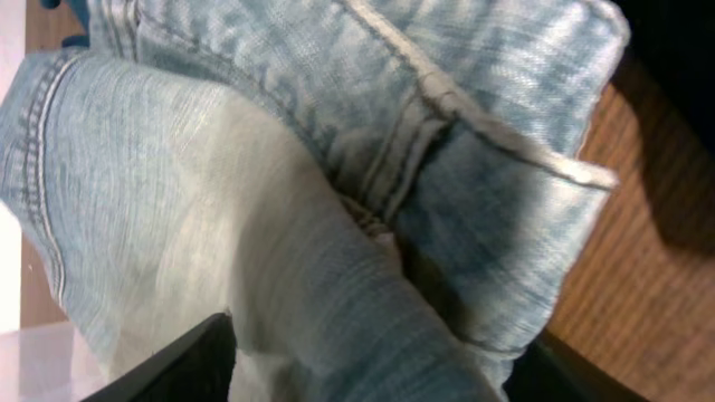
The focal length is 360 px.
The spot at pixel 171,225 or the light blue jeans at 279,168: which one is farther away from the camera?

The spot at pixel 171,225.

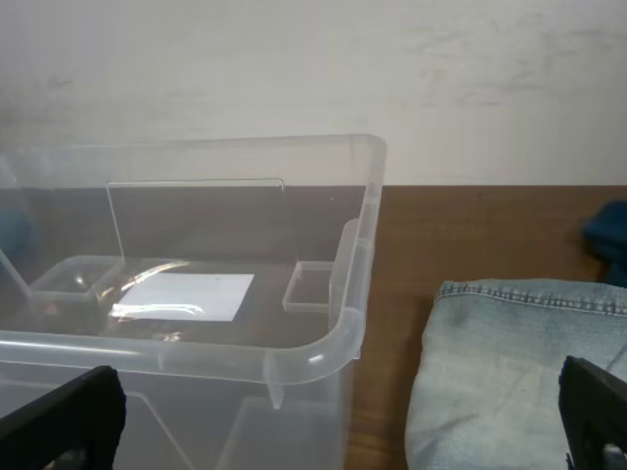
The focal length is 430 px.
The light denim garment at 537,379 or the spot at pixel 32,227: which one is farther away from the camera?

The spot at pixel 32,227.

